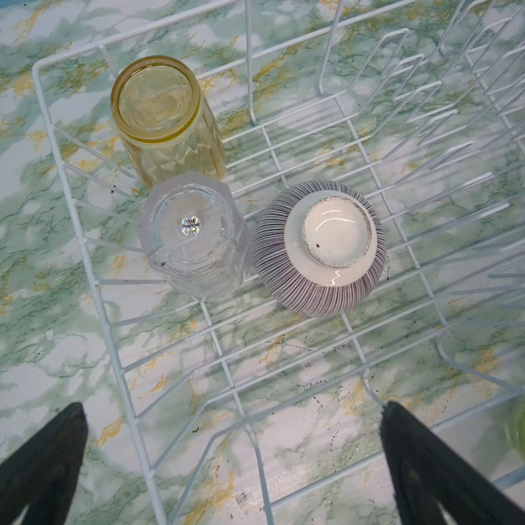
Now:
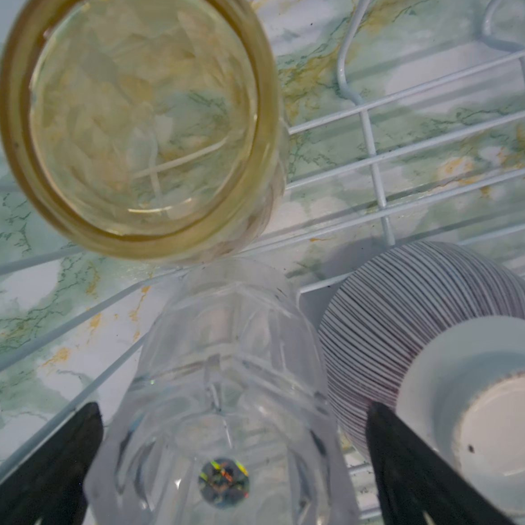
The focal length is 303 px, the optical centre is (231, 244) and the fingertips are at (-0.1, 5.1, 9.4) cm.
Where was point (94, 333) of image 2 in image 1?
[119, 273]
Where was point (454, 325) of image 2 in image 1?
[304, 196]
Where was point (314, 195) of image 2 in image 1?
[248, 177]
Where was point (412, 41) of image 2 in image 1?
[287, 99]
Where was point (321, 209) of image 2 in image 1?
[251, 183]
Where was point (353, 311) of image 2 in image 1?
[266, 211]
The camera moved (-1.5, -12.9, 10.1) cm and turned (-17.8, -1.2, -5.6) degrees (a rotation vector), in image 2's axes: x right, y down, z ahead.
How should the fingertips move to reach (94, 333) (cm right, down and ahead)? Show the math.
Match in image 1: (119, 273)
Lens distortion: small
With the camera's turn undone = (119, 273) rotated by (17.8, 1.2, 5.6) degrees = (126, 167)
Parallax in y = 167 - 333 = -166 px
Pixels from centre = 167 - 244 = -77 px
Depth = (focal length * move down - pixels from centre * move ahead) / parallax = (303 * (-12.9) - (-77) * 10.1) / (-166) = (-3908.7 - (-777.7)) / (-166) = -3131 / (-166) = 18.9 cm
Right of the camera ≈ -8.7 cm
Down from the camera ≈ 5.2 cm
From the fingertips = (right, down, depth) - fingertips = (-8.7, 5.2, 18.9) - (-0.1, 5.1, 9.4) = (-8.6, 0.1, 9.5) cm
Between the fingers? no
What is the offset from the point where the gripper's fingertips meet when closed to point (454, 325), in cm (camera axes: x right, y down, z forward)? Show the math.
Match in image 1: (304, 196)
Lens distortion: small
With the camera's turn undone = (304, 196) rotated by (17.8, 1.2, 5.6) degrees = (328, 99)
Parallax in y = 99 - 325 = -226 px
Pixels from centre = 99 - 244 = -145 px
Depth = (focal length * move down - pixels from centre * move ahead) / parallax = (303 * (-12.9) - (-145) * 10.1) / (-226) = (-3908.7 - (-1464.5)) / (-226) = -2444.2 / (-226) = 10.8 cm
Right of the camera ≈ 7.9 cm
Down from the camera ≈ 2.7 cm
From the fingertips = (right, down, depth) - fingertips = (7.9, 2.7, 10.8) - (-0.1, 5.1, 9.4) = (8.0, -2.4, 1.4) cm
Between the fingers? no
